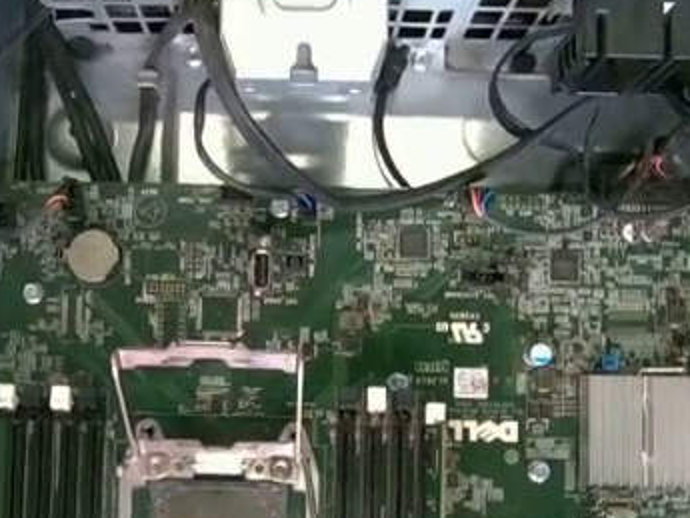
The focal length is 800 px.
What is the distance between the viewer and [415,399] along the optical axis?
0.287 meters

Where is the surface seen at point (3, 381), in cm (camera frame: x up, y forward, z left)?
(-4.6, 29.1, 13.1)

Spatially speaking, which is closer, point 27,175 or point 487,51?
point 27,175

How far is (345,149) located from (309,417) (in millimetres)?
110

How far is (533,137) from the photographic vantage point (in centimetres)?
30.2

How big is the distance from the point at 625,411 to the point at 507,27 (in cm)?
15.4

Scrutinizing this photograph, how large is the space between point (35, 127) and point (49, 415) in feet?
0.395

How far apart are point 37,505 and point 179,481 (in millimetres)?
55

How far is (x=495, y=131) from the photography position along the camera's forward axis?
337 millimetres

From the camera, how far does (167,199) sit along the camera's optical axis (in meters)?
0.309

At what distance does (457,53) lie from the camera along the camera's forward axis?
13.47 inches

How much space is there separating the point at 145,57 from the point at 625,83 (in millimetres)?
187

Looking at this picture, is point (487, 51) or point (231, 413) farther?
point (487, 51)

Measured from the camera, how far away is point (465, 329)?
1.009 feet

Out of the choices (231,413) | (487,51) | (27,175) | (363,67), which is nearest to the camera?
(363,67)

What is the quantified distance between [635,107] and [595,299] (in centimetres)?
7.2

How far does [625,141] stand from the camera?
31.6 centimetres

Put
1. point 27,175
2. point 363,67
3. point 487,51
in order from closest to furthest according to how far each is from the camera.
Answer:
point 363,67, point 27,175, point 487,51

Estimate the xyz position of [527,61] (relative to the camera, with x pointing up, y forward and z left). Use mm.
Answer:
(81, 345, -74)

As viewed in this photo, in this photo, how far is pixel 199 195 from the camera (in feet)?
1.019

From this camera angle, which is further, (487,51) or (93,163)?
(487,51)

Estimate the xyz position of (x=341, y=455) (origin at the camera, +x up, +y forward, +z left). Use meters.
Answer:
(-0.073, 0.291, 0.002)

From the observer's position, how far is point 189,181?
324mm
